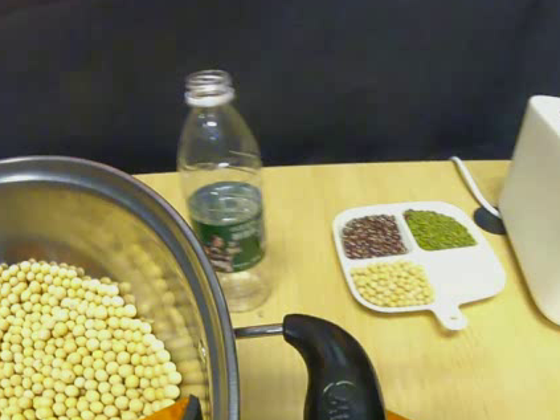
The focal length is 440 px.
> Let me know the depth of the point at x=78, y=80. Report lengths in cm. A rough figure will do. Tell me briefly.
Looks like 53 cm.
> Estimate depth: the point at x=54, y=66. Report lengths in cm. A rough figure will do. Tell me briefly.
51 cm from the camera.
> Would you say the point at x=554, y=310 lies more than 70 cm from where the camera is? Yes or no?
No.
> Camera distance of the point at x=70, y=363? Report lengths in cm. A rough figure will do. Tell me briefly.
Depth: 17 cm.
